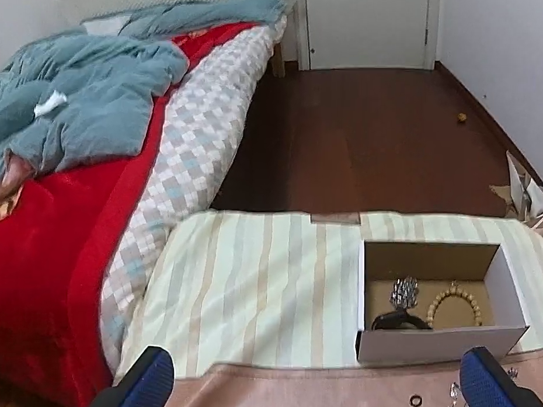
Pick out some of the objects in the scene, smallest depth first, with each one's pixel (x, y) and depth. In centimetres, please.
- black bracelet: [400, 319]; 39.0 cm
- open cardboard box: [481, 270]; 43.1 cm
- silver jewelry: [404, 295]; 43.2 cm

